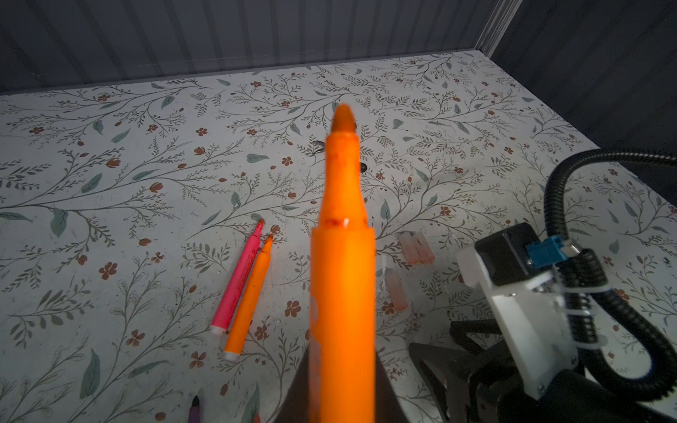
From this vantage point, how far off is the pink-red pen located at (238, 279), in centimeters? 24.9 cm.
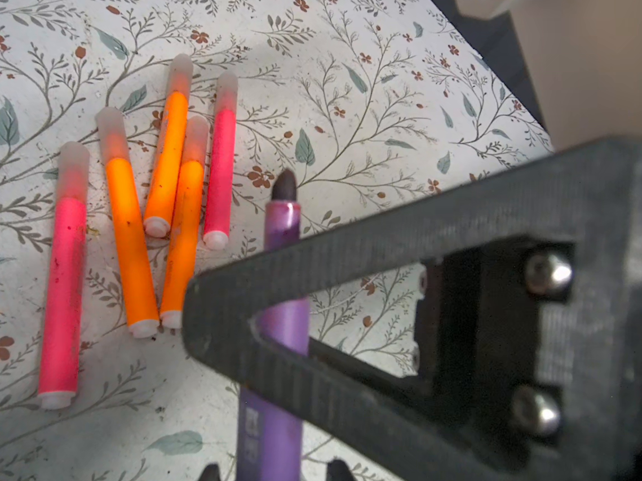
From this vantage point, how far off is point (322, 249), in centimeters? 7.7 cm.
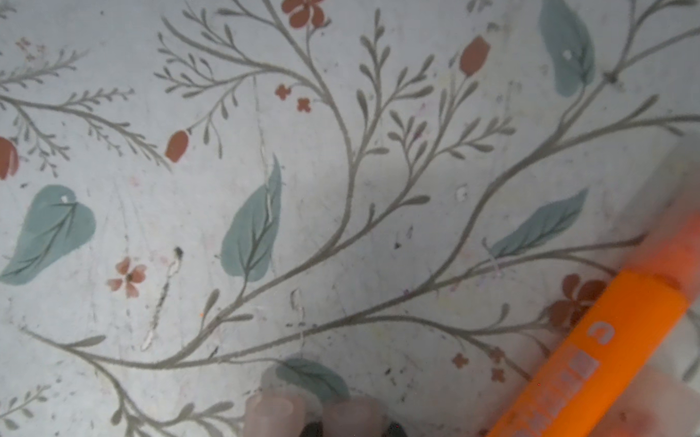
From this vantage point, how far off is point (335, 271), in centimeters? 9.5 cm.
